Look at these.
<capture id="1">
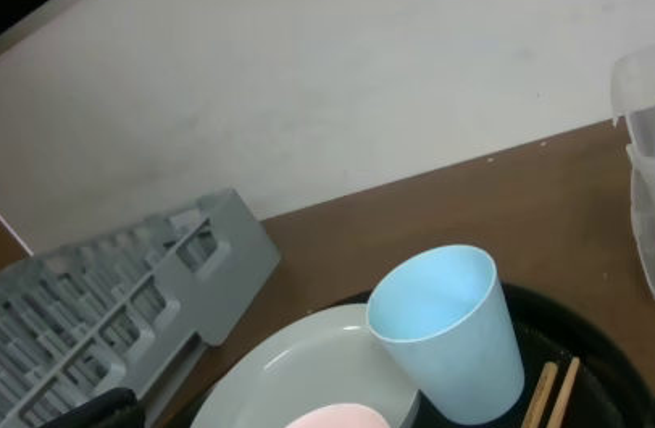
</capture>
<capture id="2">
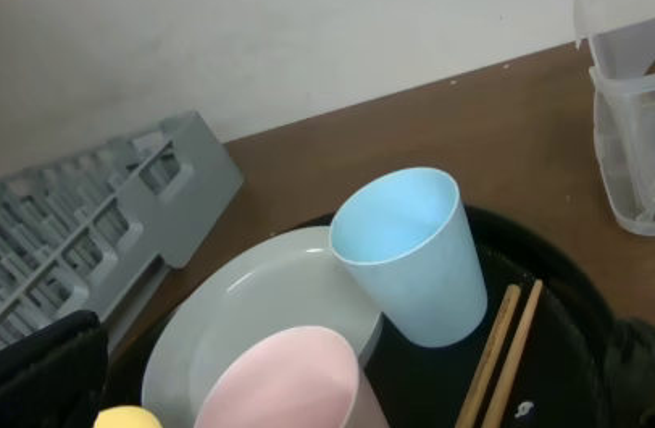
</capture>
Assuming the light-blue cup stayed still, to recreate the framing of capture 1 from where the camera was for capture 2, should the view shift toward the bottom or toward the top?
Toward the top
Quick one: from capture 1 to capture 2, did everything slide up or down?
Up
